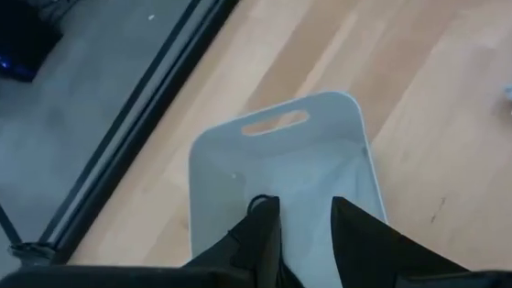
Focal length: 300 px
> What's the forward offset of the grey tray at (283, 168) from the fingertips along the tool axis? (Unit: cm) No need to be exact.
About 18 cm.
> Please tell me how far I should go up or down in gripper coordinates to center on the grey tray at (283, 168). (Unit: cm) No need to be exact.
Down 5 cm.
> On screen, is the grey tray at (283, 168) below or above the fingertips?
Above.
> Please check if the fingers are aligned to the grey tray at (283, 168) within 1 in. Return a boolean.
false
